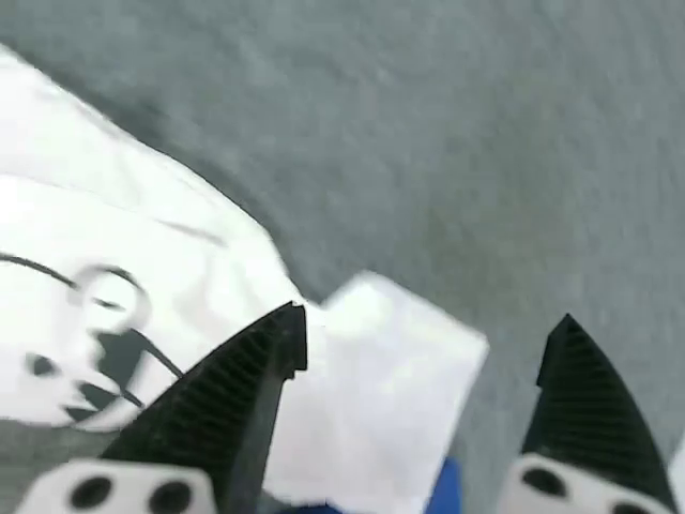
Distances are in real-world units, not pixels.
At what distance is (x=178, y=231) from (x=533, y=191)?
7.85 inches

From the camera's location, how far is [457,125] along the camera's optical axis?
257 millimetres

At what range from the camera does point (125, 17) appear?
20.0 centimetres

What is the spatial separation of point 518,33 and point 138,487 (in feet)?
0.881

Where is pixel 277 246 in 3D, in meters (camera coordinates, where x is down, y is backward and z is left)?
(-0.002, -0.241, 0.029)

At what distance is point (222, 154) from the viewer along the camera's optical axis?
22.4cm

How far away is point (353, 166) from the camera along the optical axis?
0.802 ft

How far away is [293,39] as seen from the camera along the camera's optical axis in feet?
0.728

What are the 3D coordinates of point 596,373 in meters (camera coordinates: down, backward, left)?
(0.025, -0.101, -0.054)

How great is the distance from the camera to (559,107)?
0.906 ft

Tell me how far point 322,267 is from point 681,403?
30.9 centimetres

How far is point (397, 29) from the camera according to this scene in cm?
23.6

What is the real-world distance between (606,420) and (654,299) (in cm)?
29.9

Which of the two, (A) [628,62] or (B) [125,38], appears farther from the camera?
(A) [628,62]

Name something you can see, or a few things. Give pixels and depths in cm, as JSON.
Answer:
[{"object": "white shirt", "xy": [161, 322], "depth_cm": 23.1}]

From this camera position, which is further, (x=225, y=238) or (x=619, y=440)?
(x=225, y=238)

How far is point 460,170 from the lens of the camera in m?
0.265

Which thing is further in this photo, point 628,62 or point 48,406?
point 628,62
